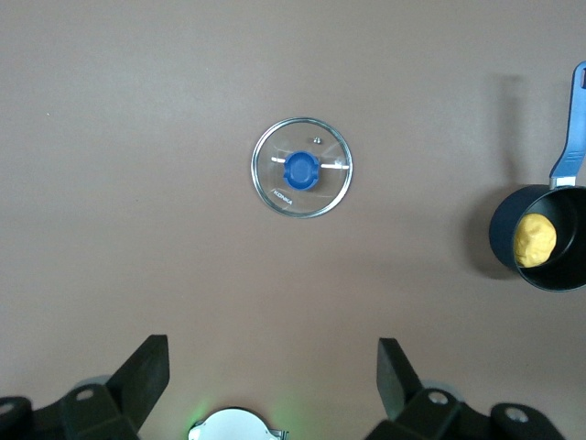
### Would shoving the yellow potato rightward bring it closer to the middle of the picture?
No.

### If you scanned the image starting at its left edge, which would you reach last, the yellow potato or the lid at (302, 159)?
The yellow potato.

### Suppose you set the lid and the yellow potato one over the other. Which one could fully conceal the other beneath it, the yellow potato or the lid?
The lid.

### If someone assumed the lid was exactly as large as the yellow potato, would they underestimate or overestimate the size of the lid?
Underestimate.

